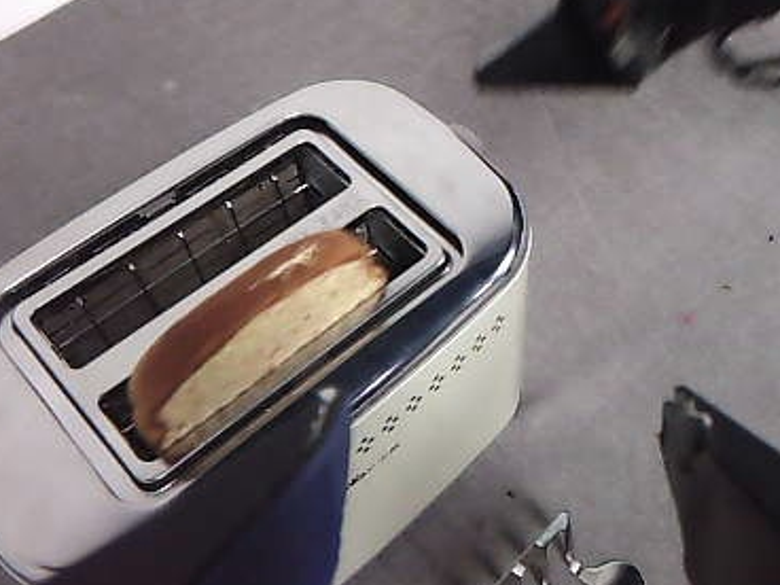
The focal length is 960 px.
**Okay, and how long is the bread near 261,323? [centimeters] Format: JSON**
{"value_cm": 10.1}

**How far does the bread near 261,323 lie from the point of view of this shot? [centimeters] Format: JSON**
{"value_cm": 34.2}

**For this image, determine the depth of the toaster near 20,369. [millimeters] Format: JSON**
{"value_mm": 383}

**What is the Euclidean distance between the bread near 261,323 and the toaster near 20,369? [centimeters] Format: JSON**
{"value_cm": 11.5}

